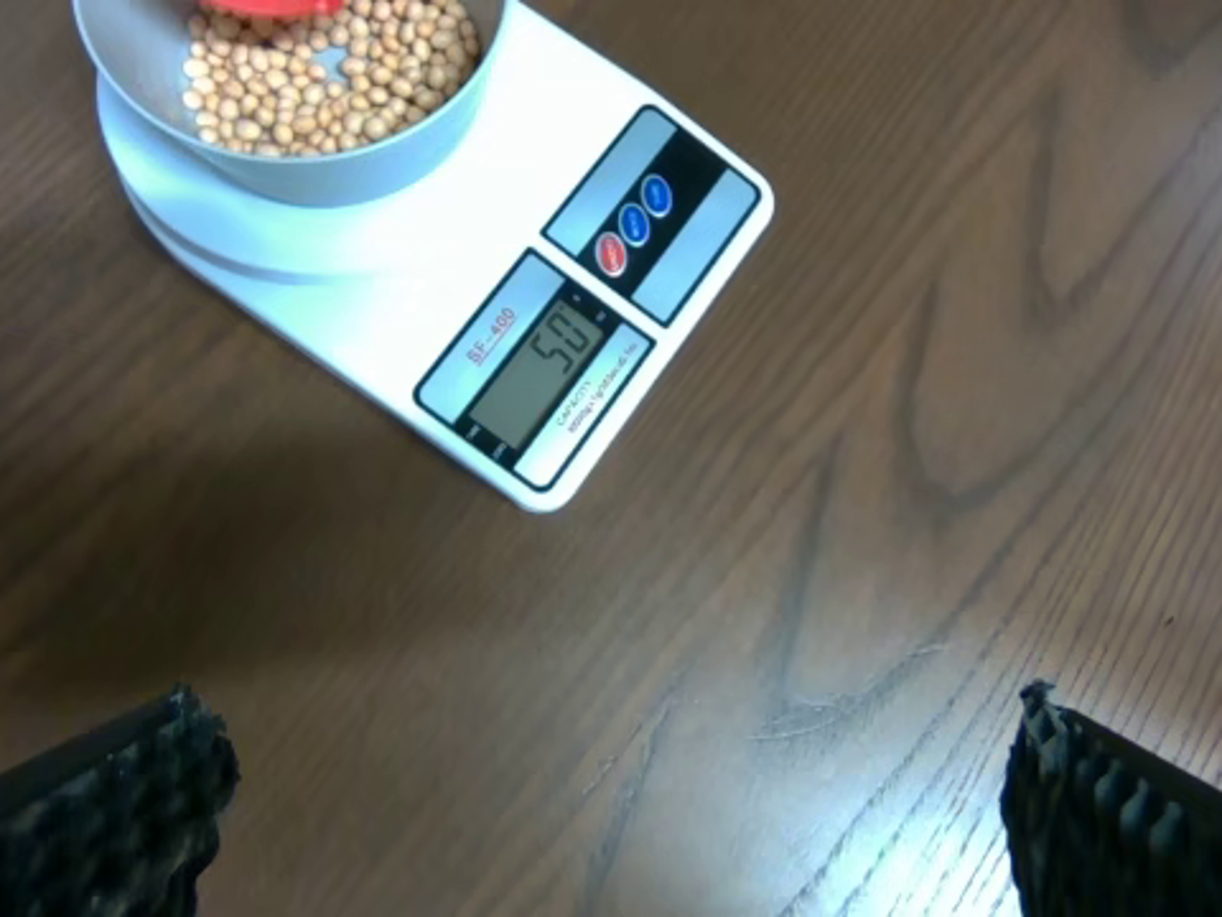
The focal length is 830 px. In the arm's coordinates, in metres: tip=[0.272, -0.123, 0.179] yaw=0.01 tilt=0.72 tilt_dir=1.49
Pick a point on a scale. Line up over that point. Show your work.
Scale: pixel (497, 294)
Where the gripper would land: (574, 704)
Gap right in the image ≈ -0.031 m
Gap up in the image ≈ 0.134 m
Image right, in the arm's axes = (cos(yaw), sin(yaw)) = (cos(0.01), sin(0.01)) = (1.000, 0.010)
Image up, in the arm's axes = (-sin(yaw), cos(yaw)) = (-0.010, 1.000)
Move = gap right * image right + gap up * image up = -0.031 * (1.000, 0.010) + 0.134 * (-0.010, 1.000) = (-0.032, 0.134) m
New position = tip + move = (0.272, -0.123) + (-0.032, 0.134) = (0.240, 0.011) m
Length of the move = sqrt((-0.032)^2 + 0.134^2) = 0.138 m
Lined up before the move (within 0.02 m)? 0.138 >= 0.02, so no
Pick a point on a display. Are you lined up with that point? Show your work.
Display: pixel (558, 347)
Where the gripper would land: (574, 704)
Gap right in the image ≈ -0.010 m
Gap up in the image ≈ 0.118 m
Image right, in the arm's axes = (cos(yaw), sin(yaw)) = (cos(0.01), sin(0.01)) = (1.000, 0.010)
Image up, in the arm's axes = (-sin(yaw), cos(yaw)) = (-0.010, 1.000)
Move = gap right * image right + gap up * image up = -0.010 * (1.000, 0.010) + 0.118 * (-0.010, 1.000) = (-0.011, 0.118) m
New position = tip + move = (0.272, -0.123) + (-0.011, 0.118) = (0.261, -0.005) m
Length of the move = sqrt((-0.011)^2 + 0.118^2) = 0.119 m
Lined up (within 0.02 m)? 0.119 >= 0.02, so no
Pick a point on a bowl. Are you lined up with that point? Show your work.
Bowl: pixel (378, 166)
Where the gripper would land: (574, 704)
Gap right in the image ≈ -0.063 m
Gap up in the image ≈ 0.148 m
Image right, in the arm's axes = (cos(yaw), sin(yaw)) = (cos(0.01), sin(0.01)) = (1.000, 0.010)
Image up, in the arm's axes = (-sin(yaw), cos(yaw)) = (-0.010, 1.000)
Move = gap right * image right + gap up * image up = -0.063 * (1.000, 0.010) + 0.148 * (-0.010, 1.000) = (-0.064, 0.147) m
New position = tip + move = (0.272, -0.123) + (-0.064, 0.147) = (0.208, 0.024) m
Length of the move = sqrt((-0.064)^2 + 0.147^2) = 0.160 m
Lined up (within 0.02 m)? 0.160 >= 0.02, so no
